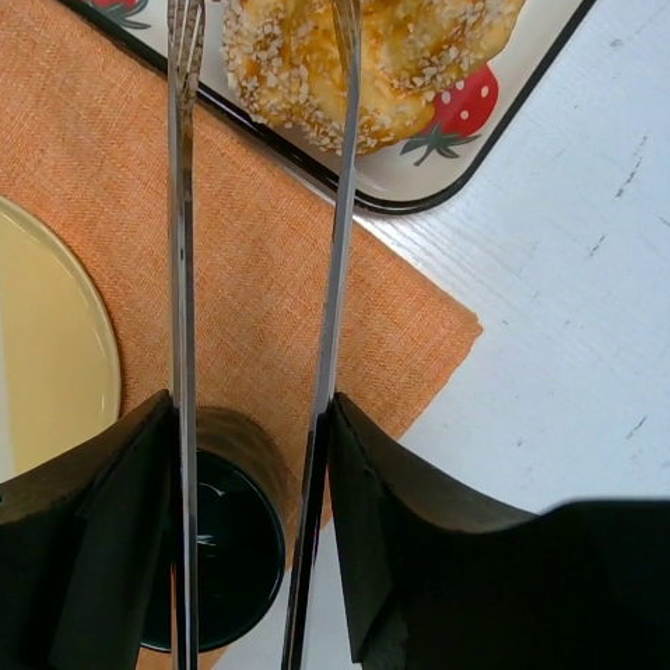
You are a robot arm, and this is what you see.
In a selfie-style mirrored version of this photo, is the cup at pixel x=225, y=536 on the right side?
yes
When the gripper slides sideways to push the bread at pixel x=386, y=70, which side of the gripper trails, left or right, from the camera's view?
left
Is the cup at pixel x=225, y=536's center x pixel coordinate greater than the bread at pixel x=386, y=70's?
no
